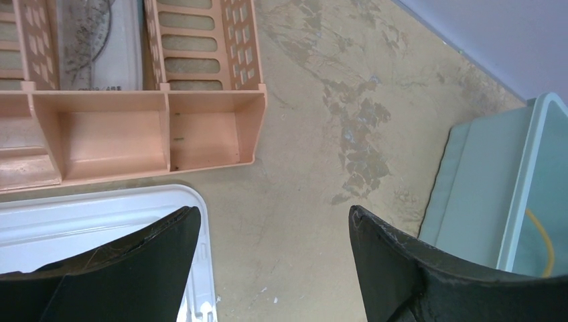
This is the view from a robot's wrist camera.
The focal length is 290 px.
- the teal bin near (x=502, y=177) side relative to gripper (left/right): right
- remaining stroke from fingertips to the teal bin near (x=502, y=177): 16.3 centimetres
